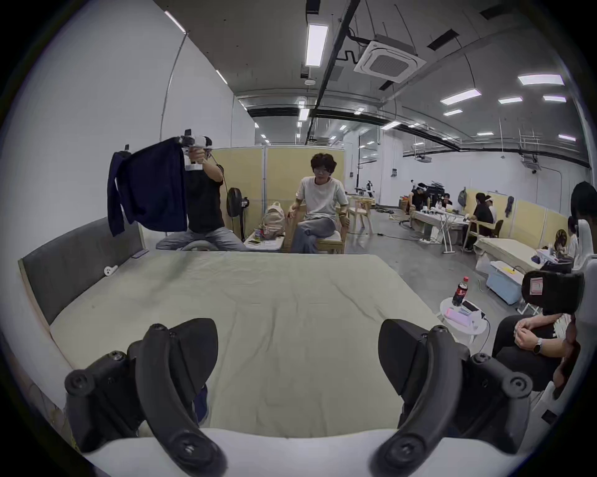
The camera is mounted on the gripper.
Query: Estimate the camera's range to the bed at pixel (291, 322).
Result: 0.63 metres
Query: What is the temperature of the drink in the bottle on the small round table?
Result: The photo cannot show that.
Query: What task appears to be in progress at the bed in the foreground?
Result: Apparently handling a garment over the bed.
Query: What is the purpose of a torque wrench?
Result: A torque wrench is used to tighten a fastener to a specified torque.
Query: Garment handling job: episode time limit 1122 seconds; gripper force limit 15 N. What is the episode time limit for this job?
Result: The episode time limit is 1122 seconds.
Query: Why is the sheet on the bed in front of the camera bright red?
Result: The sheet is not bright red; it is a pale green-beige colour.
